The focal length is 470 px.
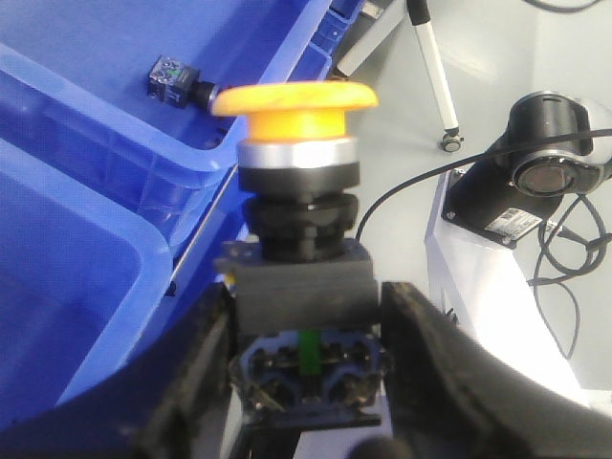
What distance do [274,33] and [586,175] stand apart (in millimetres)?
380

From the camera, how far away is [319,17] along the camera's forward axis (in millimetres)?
385

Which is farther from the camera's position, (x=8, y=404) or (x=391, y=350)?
(x=8, y=404)

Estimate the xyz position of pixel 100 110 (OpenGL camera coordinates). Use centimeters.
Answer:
(-11.4, 5.4, -26.1)

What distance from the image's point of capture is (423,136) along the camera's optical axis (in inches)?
70.00

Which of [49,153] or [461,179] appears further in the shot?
[461,179]

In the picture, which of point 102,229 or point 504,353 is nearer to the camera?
point 102,229

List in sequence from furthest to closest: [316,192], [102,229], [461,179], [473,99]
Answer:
[473,99]
[461,179]
[102,229]
[316,192]

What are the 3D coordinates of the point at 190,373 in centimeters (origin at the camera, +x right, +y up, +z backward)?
(-2.0, -2.8, -8.1)

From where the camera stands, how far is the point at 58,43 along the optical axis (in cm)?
44.9

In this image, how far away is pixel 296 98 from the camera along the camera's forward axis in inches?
3.75

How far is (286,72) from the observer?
342 mm

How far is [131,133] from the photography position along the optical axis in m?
0.26

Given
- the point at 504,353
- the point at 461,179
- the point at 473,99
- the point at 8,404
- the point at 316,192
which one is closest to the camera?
the point at 316,192

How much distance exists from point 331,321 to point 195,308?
0.03 m

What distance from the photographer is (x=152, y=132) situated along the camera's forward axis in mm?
268

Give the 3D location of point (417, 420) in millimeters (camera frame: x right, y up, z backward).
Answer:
(22, -43, -96)

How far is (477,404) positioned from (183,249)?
36.4 cm

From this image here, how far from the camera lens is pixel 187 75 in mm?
486

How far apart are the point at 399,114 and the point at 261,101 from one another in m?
1.78

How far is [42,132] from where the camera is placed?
0.29 metres

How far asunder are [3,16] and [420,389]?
1.658 ft

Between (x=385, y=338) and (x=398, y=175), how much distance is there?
61.47 inches
